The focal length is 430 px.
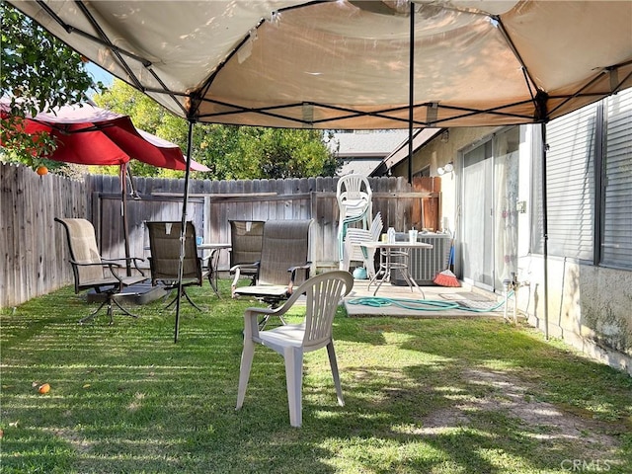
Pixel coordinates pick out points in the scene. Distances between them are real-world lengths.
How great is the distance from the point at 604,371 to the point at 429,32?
9.42 feet

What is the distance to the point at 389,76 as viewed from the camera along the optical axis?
3994 mm

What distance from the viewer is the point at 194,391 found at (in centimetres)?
277

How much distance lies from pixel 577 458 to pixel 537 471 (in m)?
0.27

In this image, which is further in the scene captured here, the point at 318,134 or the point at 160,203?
the point at 318,134

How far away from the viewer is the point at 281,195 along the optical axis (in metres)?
8.73

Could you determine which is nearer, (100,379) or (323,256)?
(100,379)

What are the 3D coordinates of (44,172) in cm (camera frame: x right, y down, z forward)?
(-326, -78, 517)

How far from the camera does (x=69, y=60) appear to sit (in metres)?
3.38

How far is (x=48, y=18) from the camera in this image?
82.4 inches

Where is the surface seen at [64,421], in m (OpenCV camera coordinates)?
(-1.36, 1.00, 2.33)

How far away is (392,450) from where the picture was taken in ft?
6.75

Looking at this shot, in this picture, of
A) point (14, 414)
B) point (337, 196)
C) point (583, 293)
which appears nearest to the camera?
point (14, 414)

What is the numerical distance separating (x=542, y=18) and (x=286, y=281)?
341 cm

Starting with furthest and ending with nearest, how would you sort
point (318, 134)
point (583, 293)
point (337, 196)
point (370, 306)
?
point (318, 134) > point (337, 196) > point (370, 306) > point (583, 293)

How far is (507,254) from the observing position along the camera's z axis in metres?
5.61

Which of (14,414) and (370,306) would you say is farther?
(370,306)

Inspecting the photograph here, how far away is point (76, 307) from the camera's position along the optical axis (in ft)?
17.7

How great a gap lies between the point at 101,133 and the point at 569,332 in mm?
6190

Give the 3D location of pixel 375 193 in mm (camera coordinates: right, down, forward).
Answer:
(1170, -861, 8422)

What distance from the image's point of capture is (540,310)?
444 centimetres

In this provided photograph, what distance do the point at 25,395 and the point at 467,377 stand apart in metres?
2.93

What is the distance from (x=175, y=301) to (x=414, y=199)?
4.92 m
